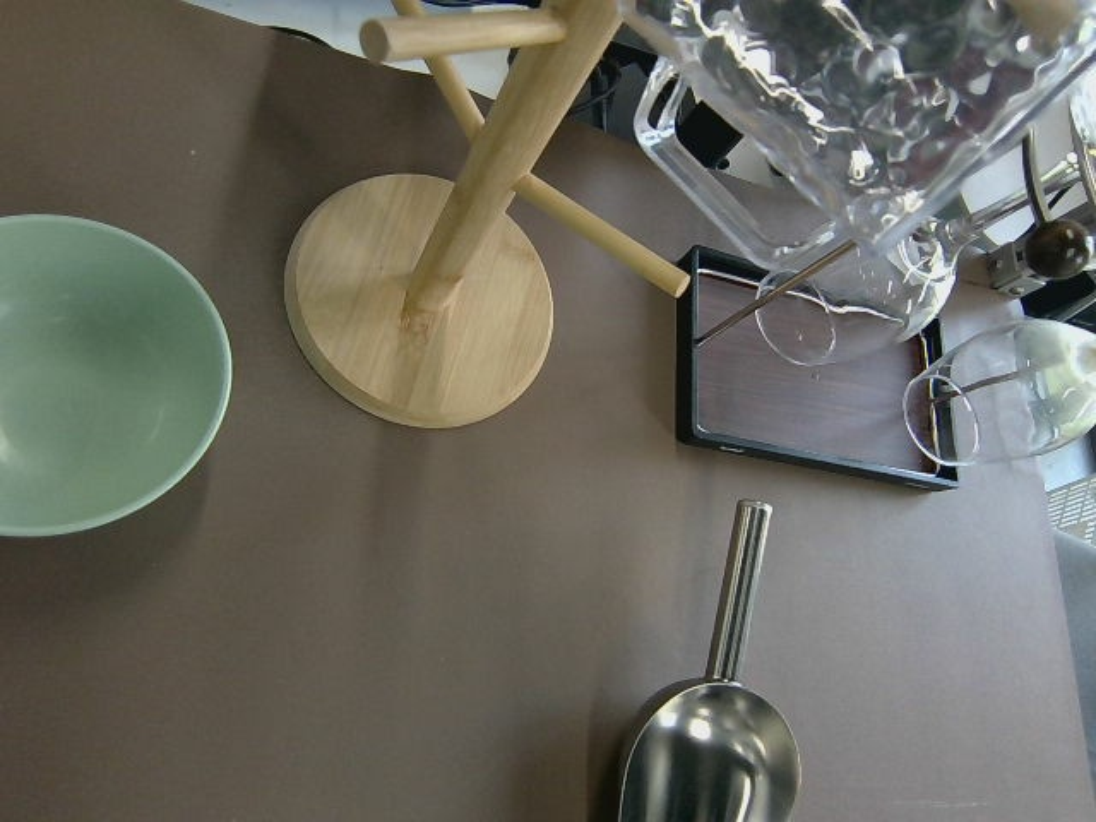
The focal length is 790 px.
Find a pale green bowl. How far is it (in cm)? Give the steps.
Location: (115, 358)
Edges: (115, 228), (115, 518)
Apparent size = 518 - 228 = 290 px
True size ≈ 12.4 cm
Distance from the camera = focal length · true size / apparent size = 790 · 12.4 / 290 = 33.8 cm
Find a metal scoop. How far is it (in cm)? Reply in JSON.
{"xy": [713, 754], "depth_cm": 40.2}
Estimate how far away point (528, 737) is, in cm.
39.4
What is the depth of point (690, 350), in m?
0.484
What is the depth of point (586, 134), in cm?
52.8
